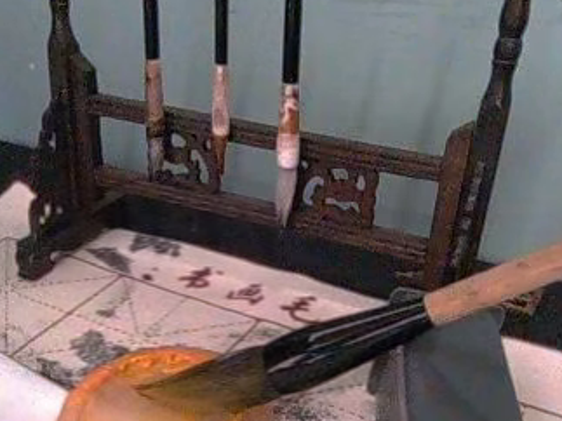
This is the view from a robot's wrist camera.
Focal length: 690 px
> From the camera, how far is pixel (16, 16), in mm? Roughly is fine.
591mm
> From the camera, how far is pixel (89, 395), in mm? Roughly is fine.
311mm
> From the camera, how far is pixel (437, 223), in mm? Roughly is fine.
347mm
> From the camera, how far is pixel (383, 317), in mm? Roughly is fine.
267mm
> From the camera, how far is pixel (249, 225), in mm? Roughly is fine.
499mm
> From the camera, how far is pixel (331, 60), in mm? Roughly is fine.
476mm
> depth from camera for pixel (296, 366)
In mm, please. Roughly is fine.
270mm
